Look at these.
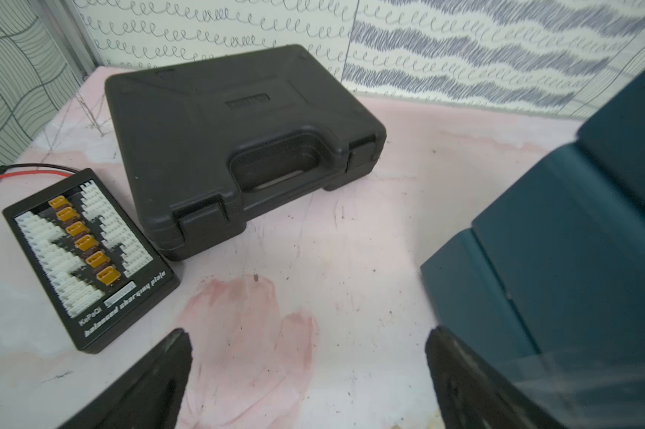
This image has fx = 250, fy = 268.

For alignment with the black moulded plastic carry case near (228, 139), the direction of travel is left.
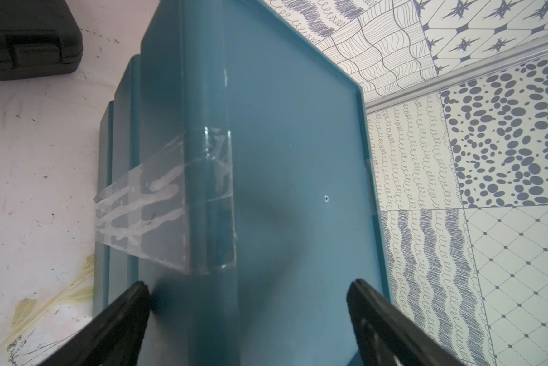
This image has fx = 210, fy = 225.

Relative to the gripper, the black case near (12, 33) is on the left.
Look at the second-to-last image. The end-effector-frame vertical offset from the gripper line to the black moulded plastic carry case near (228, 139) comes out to 35 mm up.
